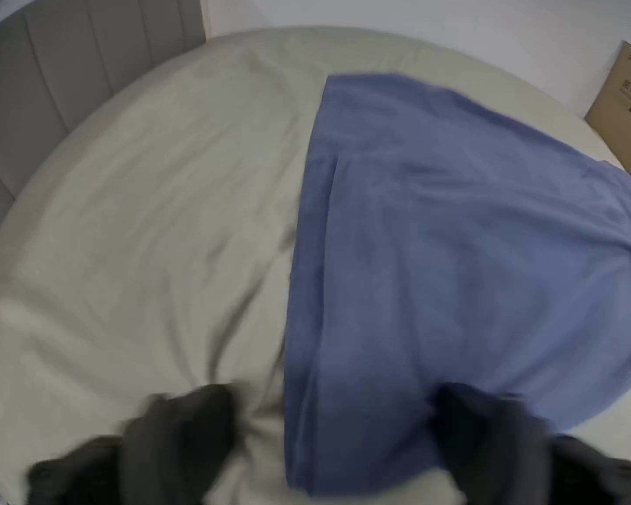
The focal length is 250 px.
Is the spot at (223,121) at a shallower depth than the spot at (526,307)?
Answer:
nope
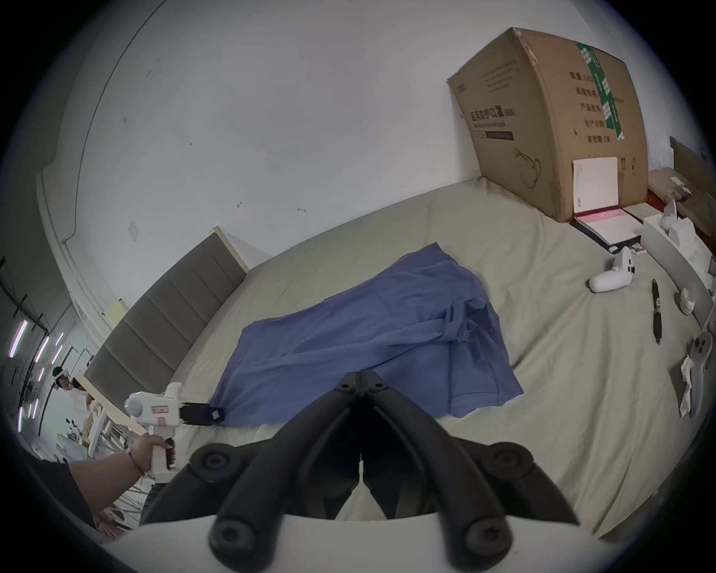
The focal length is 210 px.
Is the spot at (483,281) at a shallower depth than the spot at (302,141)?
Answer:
yep
